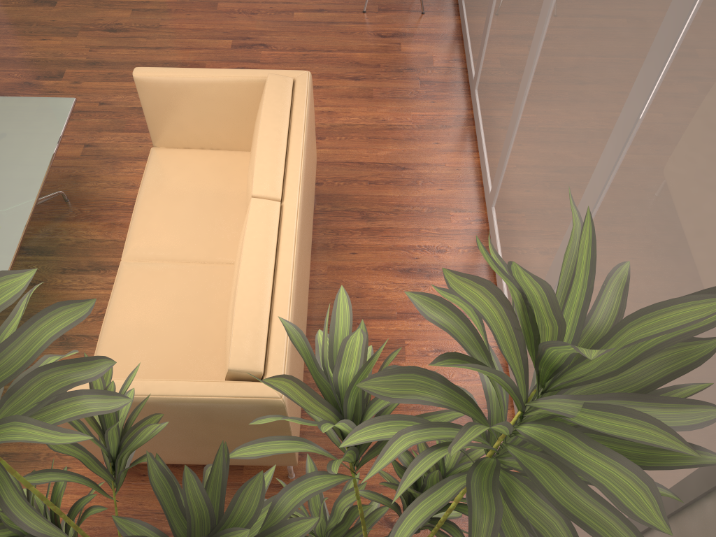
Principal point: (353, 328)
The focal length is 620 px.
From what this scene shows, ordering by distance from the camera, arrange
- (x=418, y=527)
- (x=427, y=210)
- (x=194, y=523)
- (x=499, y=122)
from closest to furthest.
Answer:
(x=418, y=527), (x=194, y=523), (x=499, y=122), (x=427, y=210)

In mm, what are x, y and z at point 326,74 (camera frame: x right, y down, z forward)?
(-187, -1748, 4248)

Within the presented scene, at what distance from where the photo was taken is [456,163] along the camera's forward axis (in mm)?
3797

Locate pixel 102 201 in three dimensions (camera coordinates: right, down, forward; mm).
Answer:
(-1462, -738, 3595)

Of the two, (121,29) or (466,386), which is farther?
(121,29)

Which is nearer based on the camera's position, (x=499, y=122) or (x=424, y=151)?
(x=499, y=122)

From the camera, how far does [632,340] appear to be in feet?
2.95

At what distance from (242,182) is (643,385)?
8.24ft

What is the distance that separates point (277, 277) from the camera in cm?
233

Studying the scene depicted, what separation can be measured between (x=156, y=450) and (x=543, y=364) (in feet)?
6.11

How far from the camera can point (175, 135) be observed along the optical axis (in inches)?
126

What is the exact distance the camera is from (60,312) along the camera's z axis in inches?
47.4

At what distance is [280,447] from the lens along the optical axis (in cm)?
154

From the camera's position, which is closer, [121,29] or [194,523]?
[194,523]

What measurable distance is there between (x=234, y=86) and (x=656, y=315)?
2609 mm

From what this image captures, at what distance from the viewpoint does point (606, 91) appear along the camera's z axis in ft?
6.27

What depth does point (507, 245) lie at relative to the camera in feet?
10.2

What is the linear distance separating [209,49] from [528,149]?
2691mm

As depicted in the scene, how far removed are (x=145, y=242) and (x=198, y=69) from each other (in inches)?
34.8

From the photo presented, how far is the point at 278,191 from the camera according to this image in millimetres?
2539

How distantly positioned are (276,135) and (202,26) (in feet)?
7.93

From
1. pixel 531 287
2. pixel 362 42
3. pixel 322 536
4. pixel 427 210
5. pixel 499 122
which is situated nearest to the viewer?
pixel 531 287

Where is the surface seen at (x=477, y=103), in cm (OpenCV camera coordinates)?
(79, -143, 392)
